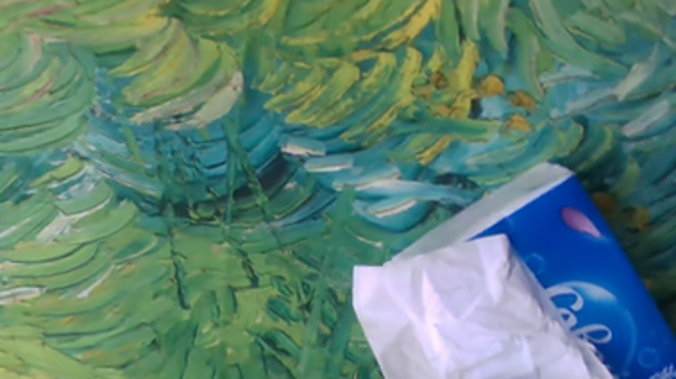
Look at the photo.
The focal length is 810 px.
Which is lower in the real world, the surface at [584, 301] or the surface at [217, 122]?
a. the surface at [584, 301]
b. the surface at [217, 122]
b.

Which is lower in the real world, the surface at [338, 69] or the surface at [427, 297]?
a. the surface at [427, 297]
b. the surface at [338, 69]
b.

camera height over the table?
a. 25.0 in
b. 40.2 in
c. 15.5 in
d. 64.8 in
c.

